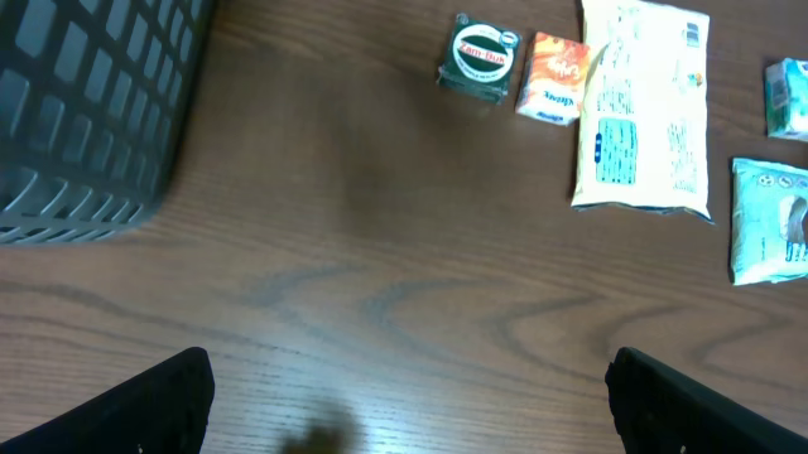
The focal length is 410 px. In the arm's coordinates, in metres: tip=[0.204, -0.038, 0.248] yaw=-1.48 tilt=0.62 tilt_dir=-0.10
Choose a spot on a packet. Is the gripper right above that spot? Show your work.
Packet: pixel (644, 115)
Spot straight below the gripper: (364, 313)
Offset right in the picture ≈ 0.241 m
Offset up in the picture ≈ 0.176 m
Picture right, in the arm's axes = (cos(yaw), sin(yaw)) = (cos(-1.48), sin(-1.48)) = (0.091, -0.996)
Picture up, in the arm's axes = (-sin(yaw), cos(yaw)) = (0.996, 0.091)
Move = offset right · picture right + offset up · picture up = 0.241 · (0.091, -0.996) + 0.176 · (0.996, 0.091) = (0.197, -0.224) m
New position = tip + move = (0.204, -0.038) + (0.197, -0.224) = (0.401, -0.262) m
Length of the move = √(0.197² + (-0.224)²) = 0.298 m
Lined up (within 0.02 m)? 0.298 ≥ 0.02, so no
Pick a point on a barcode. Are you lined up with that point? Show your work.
Barcode: pixel (695, 37)
Spot straight below the gripper: (364, 313)
Offset right in the picture ≈ 0.296 m
Offset up in the picture ≈ 0.255 m
Picture right, in the arm's axes = (cos(yaw), sin(yaw)) = (cos(-1.48), sin(-1.48)) = (0.091, -0.996)
Picture up, in the arm's axes = (-sin(yaw), cos(yaw)) = (0.996, 0.091)
Move = offset right · picture right + offset up · picture up = 0.296 · (0.091, -0.996) + 0.255 · (0.996, 0.091) = (0.281, -0.272) m
New position = tip + move = (0.204, -0.038) + (0.281, -0.272) = (0.485, -0.310) m
Length of the move = √(0.281² + (-0.272)²) = 0.391 m
Lined up (within 0.02 m)? 0.391 ≥ 0.02, so no
